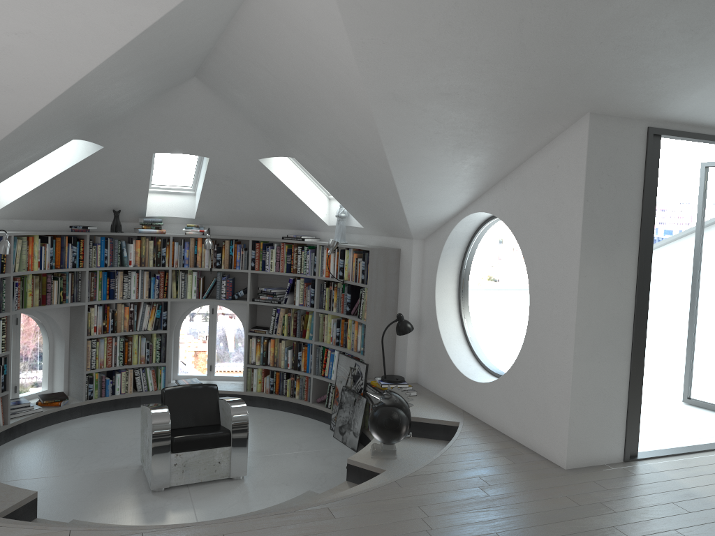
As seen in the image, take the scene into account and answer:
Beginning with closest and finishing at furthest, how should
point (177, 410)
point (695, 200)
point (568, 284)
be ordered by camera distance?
point (568, 284) → point (177, 410) → point (695, 200)

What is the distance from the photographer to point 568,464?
429cm

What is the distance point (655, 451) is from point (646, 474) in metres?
0.48

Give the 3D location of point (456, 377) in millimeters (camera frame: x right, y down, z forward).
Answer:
(903, 1168, 5655)

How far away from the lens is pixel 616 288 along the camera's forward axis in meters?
4.34

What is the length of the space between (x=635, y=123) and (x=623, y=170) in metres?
0.34

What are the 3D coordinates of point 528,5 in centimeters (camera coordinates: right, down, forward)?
(85, -121, 308)

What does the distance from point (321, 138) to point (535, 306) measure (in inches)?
83.6

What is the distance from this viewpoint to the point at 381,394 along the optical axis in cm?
481

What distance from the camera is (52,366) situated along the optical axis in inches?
279

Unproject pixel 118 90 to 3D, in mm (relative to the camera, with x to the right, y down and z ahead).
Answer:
(-1621, -1079, 4195)

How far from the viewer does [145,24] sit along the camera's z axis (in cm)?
293

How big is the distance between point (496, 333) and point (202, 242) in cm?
1696

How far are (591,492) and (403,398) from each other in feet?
4.86

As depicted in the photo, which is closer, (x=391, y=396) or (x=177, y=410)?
(x=391, y=396)

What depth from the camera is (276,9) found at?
3.36 metres

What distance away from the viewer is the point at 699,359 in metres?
24.2

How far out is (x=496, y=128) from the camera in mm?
4243

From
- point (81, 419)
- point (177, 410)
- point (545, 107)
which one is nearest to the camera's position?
point (545, 107)

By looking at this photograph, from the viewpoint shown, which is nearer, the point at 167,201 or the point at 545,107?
the point at 545,107

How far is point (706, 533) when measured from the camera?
11.4 ft

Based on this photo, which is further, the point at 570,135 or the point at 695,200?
the point at 695,200

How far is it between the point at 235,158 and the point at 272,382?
9.05 feet
